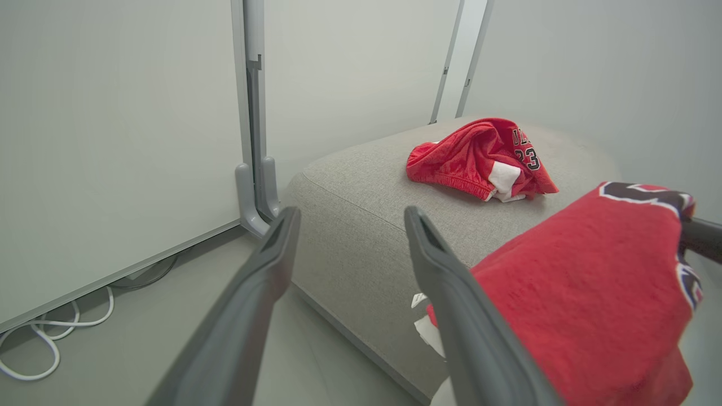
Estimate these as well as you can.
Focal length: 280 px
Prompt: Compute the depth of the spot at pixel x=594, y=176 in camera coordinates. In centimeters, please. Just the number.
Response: 56.1

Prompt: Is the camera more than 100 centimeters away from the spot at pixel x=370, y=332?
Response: no

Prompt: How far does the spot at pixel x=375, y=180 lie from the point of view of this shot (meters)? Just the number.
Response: 0.459

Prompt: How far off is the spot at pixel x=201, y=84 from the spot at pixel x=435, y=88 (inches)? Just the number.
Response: 44.7

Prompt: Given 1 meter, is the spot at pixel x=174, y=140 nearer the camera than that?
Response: yes

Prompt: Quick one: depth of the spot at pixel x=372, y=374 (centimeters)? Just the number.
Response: 53.5

